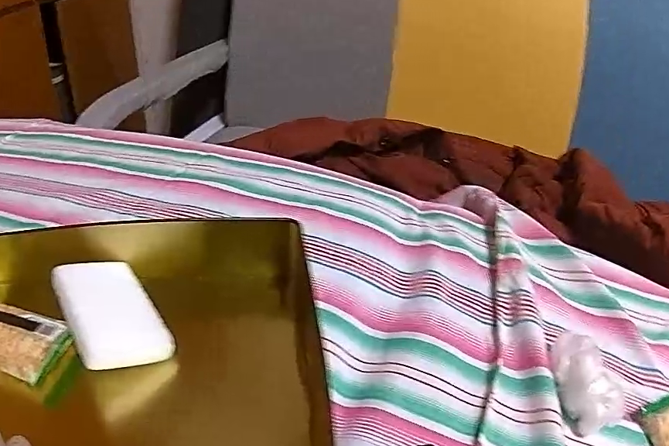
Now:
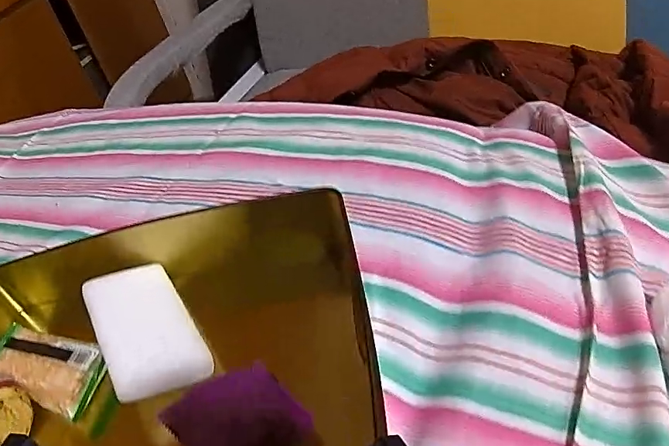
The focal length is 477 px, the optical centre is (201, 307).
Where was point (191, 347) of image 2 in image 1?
[155, 332]
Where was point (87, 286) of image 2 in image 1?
[57, 270]
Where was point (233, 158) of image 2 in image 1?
[200, 189]
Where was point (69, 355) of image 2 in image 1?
[37, 326]
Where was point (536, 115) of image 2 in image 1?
[471, 196]
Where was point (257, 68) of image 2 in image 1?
[217, 120]
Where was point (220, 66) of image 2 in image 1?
[182, 112]
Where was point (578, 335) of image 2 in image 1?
[485, 366]
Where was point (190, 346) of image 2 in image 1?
[155, 332]
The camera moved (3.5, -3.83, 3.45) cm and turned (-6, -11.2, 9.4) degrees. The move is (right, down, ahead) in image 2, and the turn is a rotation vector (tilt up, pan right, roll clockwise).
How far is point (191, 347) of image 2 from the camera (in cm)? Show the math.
Same point in image 1: (155, 332)
Lens distortion: small
Without the rotation = (155, 332) rotated by (6, 11.2, -9.4) degrees = (249, 282)
Disparity in y = 282 - 347 = -65 px
Pixels from centre = 282 - 307 = -25 px
Depth = (focal length * move down - pixels from centre * move ahead) / disparity = (477 * (-3.83) - (-25) * 3.45) / (-65) = (-1826.91 - (-86.25)) / (-65) = -1740.66 / (-65) = 26.8 cm
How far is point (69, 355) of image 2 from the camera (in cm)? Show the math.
Same point in image 1: (37, 326)
Lens distortion: too large to triangulate
Depth: about 29.5 cm
